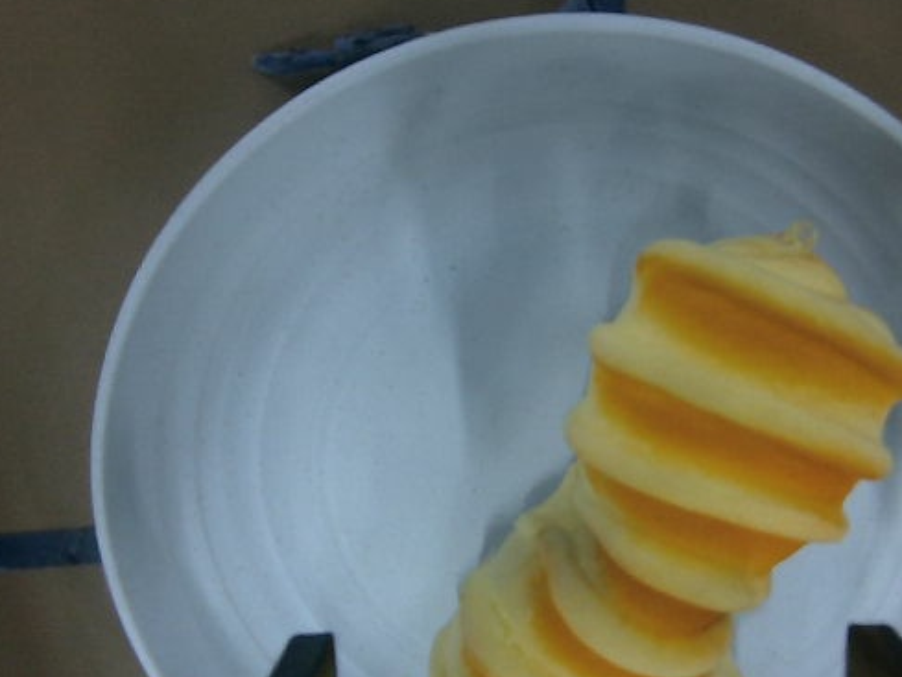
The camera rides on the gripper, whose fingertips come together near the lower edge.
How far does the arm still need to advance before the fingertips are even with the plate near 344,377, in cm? 4.0 centimetres
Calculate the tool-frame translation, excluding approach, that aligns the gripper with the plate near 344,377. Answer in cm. Left: 5.3 centimetres / up: 4.7 centimetres
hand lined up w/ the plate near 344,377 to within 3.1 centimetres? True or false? False
